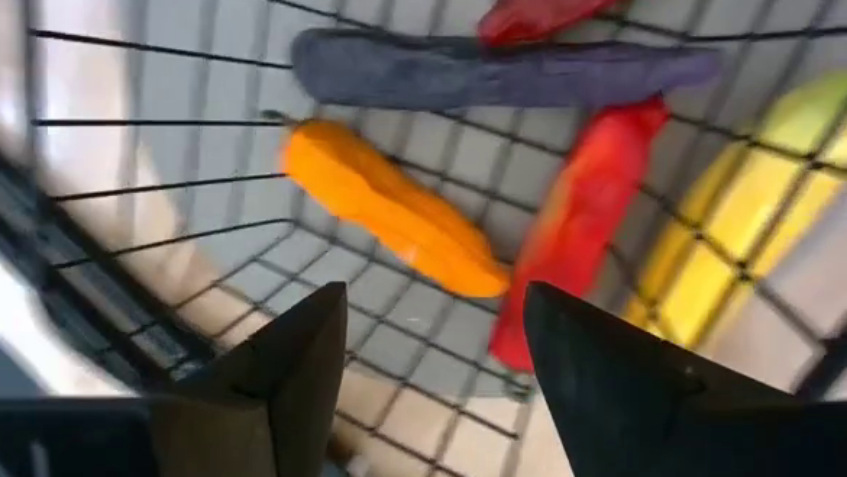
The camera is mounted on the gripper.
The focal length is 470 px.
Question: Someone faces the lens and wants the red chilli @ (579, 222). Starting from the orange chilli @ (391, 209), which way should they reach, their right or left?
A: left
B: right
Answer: A

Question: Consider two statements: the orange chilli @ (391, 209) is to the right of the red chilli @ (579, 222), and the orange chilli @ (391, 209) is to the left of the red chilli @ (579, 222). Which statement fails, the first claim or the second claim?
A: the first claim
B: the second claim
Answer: A

